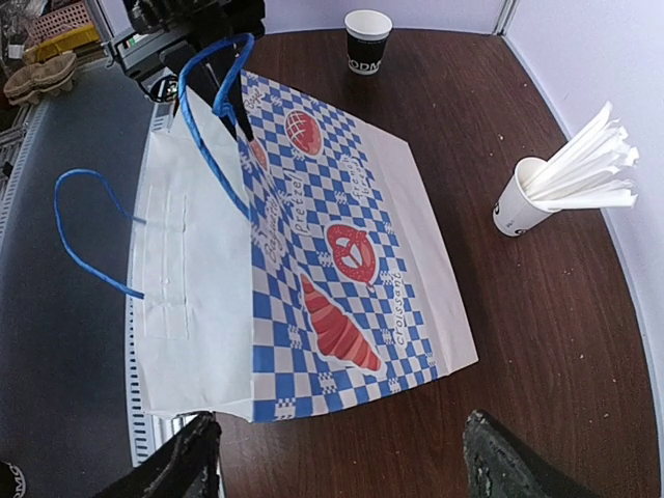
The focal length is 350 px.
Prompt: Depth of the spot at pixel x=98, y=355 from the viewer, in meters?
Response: roughly 0.41 meters

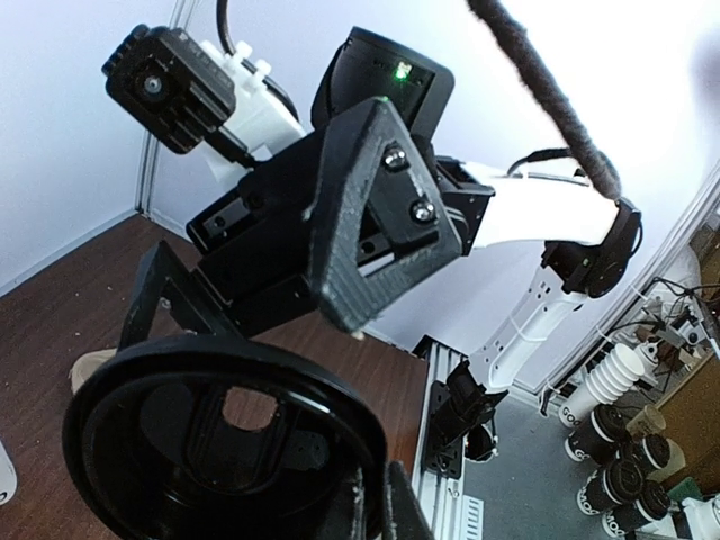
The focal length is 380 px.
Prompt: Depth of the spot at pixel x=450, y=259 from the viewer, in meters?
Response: roughly 0.13 meters

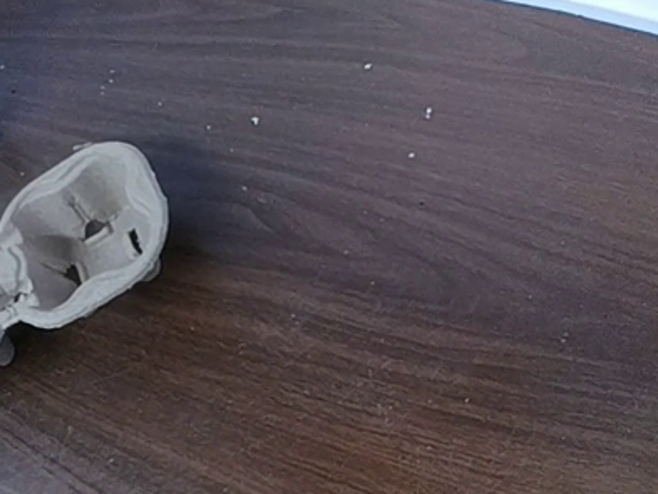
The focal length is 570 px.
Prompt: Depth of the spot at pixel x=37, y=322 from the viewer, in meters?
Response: roughly 0.27 meters

